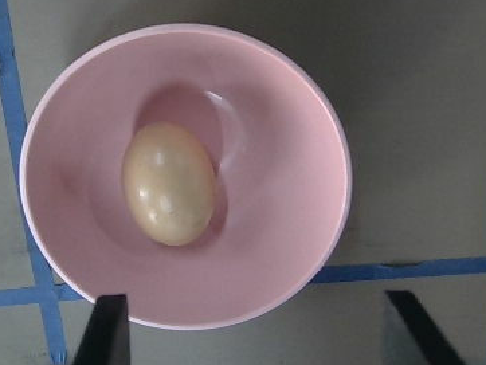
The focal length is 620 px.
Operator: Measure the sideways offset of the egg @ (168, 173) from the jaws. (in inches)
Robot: Looks like 1.1 in left.
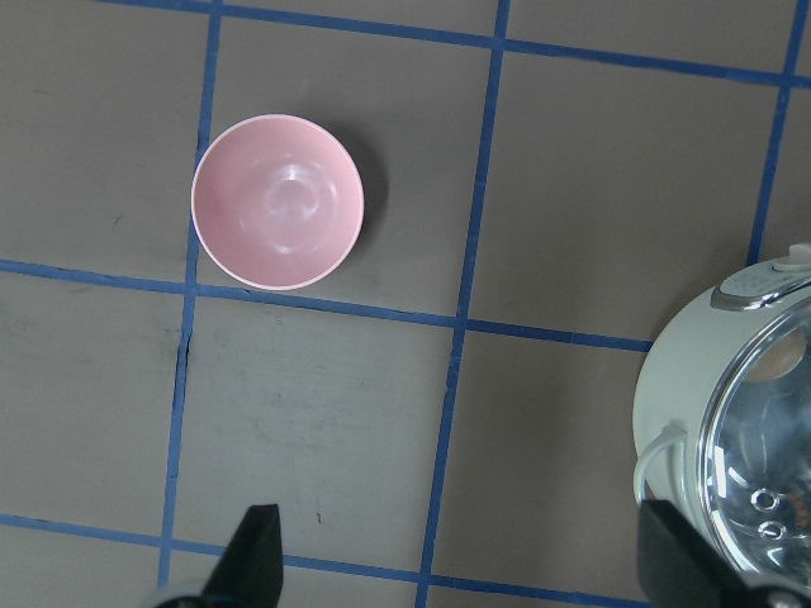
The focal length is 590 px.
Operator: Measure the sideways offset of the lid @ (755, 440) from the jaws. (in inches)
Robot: Looks like 10.6 in right.
